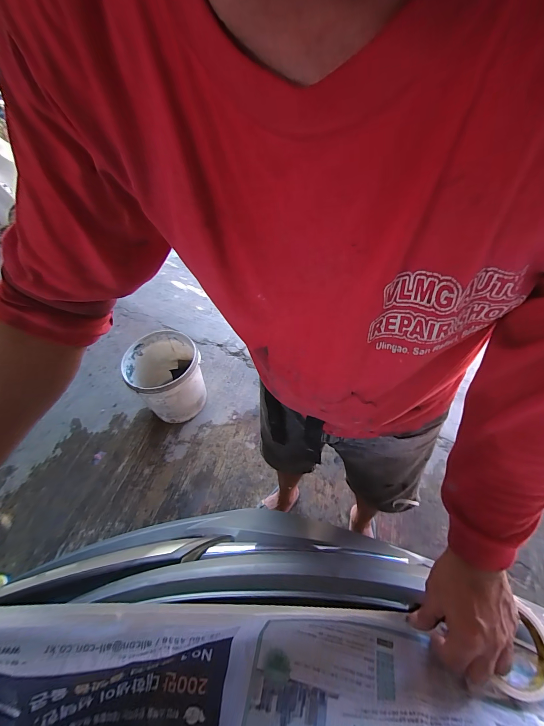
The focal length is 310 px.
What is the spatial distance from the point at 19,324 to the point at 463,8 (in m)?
0.390

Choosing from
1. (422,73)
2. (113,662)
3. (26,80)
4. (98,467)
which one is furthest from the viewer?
(98,467)

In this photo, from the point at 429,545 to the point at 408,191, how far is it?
4.187 ft

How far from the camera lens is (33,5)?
0.569ft

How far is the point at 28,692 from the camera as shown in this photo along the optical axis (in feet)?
1.034

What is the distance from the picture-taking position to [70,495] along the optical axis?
1198 mm

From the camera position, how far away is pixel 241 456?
4.213ft

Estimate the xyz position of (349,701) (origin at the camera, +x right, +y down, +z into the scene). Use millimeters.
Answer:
(91, 398, 363)

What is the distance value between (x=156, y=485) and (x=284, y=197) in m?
1.265

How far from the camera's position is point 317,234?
0.205 meters

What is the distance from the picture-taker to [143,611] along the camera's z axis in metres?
0.356

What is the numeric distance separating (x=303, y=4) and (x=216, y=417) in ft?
4.450

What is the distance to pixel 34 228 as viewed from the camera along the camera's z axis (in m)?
0.263

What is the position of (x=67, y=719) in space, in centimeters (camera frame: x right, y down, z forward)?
(-22.6, 39.3, 34.0)

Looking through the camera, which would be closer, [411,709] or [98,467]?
[411,709]

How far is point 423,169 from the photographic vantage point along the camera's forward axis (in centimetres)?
14.8

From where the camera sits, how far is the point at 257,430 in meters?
1.362

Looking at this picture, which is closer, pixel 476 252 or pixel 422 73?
pixel 422 73

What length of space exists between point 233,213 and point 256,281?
5.8cm

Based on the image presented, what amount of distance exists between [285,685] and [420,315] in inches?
18.04

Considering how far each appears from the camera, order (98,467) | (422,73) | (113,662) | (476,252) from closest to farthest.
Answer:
(422,73)
(476,252)
(113,662)
(98,467)

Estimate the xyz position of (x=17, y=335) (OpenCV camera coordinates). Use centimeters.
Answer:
(-25.6, -2.8, 31.0)

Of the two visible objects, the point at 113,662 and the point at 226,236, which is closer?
the point at 226,236
